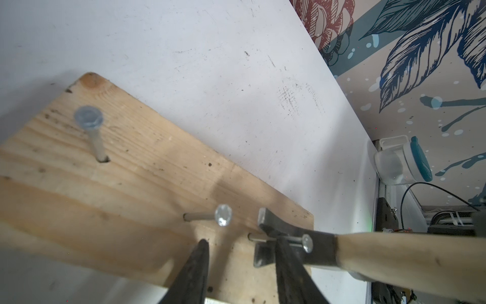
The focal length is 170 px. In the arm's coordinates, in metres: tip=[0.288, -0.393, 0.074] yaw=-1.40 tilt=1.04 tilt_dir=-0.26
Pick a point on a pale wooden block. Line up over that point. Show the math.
Pale wooden block: pixel (118, 200)
Spot straight below the gripper: (225, 243)
Offset right in the image: about -0.063 m
Offset up in the image: about 0.020 m
Image right, in the arm's axes = (cos(yaw), sin(yaw)) = (cos(-1.40), sin(-1.40)) = (0.170, -0.985)
Image up, in the arm's axes = (-sin(yaw), cos(yaw)) = (0.985, 0.170)
Move = offset right * image right + offset up * image up = -0.063 * (0.170, -0.985) + 0.020 * (0.985, 0.170) = (0.009, 0.065) m
New position = tip + move = (0.288, -0.393) + (0.009, 0.065) = (0.297, -0.328) m
Distance to move = sqrt(0.009^2 + 0.065^2) = 0.066 m
Lined up already (within 0.02 m)? 0.066 >= 0.02, so no
